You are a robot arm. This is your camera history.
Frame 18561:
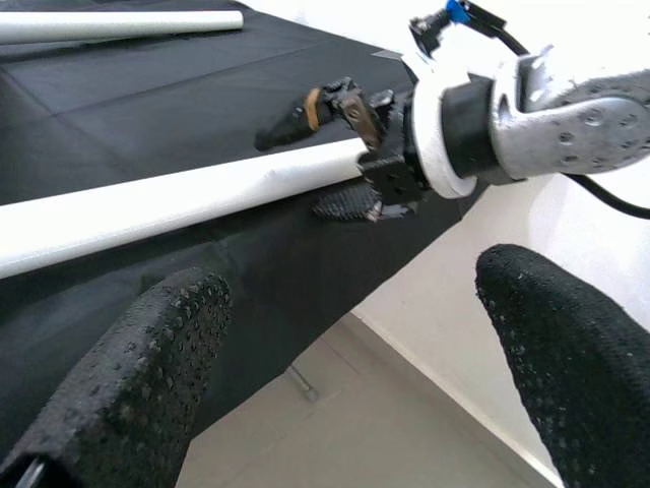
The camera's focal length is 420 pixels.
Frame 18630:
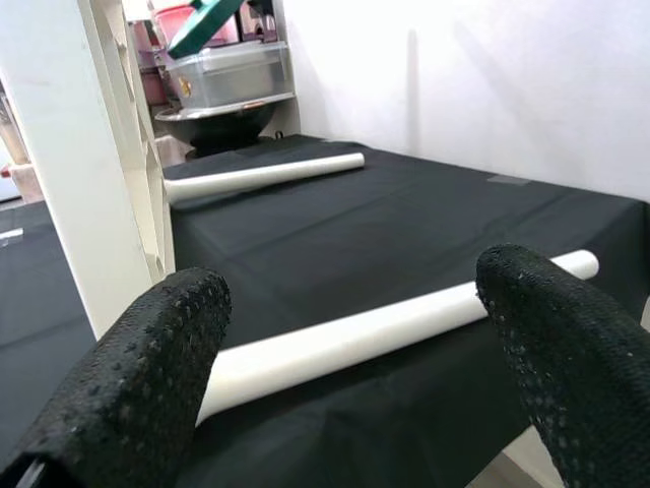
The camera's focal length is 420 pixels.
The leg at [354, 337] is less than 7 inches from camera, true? No
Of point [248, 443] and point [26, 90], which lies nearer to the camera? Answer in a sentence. Point [26, 90] sits closer.
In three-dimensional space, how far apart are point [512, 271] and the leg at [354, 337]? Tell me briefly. Just about 7.9 inches.
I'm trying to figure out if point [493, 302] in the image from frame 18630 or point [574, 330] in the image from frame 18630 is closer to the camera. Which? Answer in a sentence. Point [574, 330] in the image from frame 18630 sits closer.
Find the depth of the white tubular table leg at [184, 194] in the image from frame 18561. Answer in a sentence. Its depth is about 9.6 inches.
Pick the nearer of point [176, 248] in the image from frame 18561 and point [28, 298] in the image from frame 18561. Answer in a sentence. Point [28, 298] in the image from frame 18561 is the nearer one.
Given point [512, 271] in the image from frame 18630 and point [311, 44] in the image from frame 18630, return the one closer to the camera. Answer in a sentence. I'd say point [512, 271] in the image from frame 18630.
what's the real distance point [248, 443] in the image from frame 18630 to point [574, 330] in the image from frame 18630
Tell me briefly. Just about 9.2 inches.
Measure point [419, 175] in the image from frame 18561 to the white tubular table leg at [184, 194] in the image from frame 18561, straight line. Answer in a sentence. I'd say 5.4 inches.
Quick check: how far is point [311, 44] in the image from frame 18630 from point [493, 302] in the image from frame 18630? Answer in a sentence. It's about 41.2 inches.
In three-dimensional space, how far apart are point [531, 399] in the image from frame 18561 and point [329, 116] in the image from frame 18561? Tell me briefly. Somewhere around 6.9 inches.
